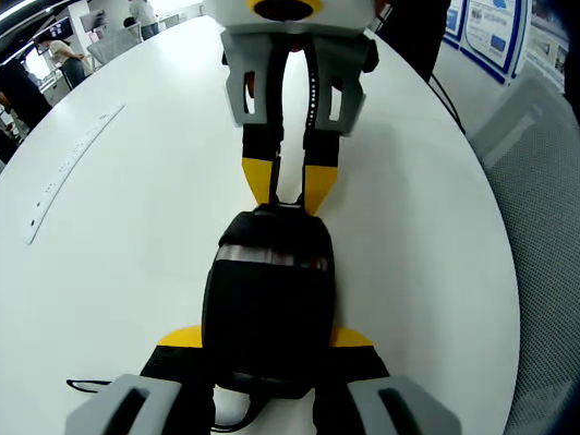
Input: Identify the one closer to the camera: the point at (429, 144) or the black tape measure near (268, 300).
Output: black tape measure near (268, 300)
Input: nearer the camera? the point at (377, 96) or the point at (190, 250)
Output: point at (190, 250)
Input: Is the point at (133, 61) farther from the camera than the point at (353, 302), or is it the other way around?
Output: point at (133, 61)
Input: Given the point at (121, 370) and the point at (213, 86), return the one closer to the camera.
Output: point at (121, 370)
Input: In the actual world, the point at (377, 96) is how far from the black tape measure near (268, 300) in centimetres? Round it.
Output: 33
